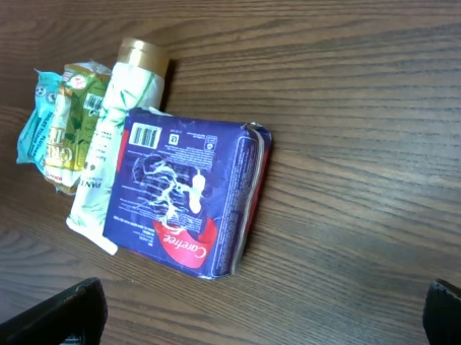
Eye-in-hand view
In image pixels, stepping by dx = x of the purple packet near (190, 160) minus x of the teal packet near (33, 140) moves you which way, left or right?

Right.

Suppose the teal packet near (33, 140) and the purple packet near (190, 160) were aligned directly in front of the lens, one behind the other. Which would be hidden, the purple packet near (190, 160) or the teal packet near (33, 140)?

The teal packet.

If you nudge a selection box from the purple packet near (190, 160) to the teal packet near (33, 140) on this image using arrow keys, do you press right or left?

Left.

If this were one lens of a stereo pair, which would show the larger disparity between left and right images: the teal packet near (33, 140) or the purple packet near (190, 160)?

The purple packet.

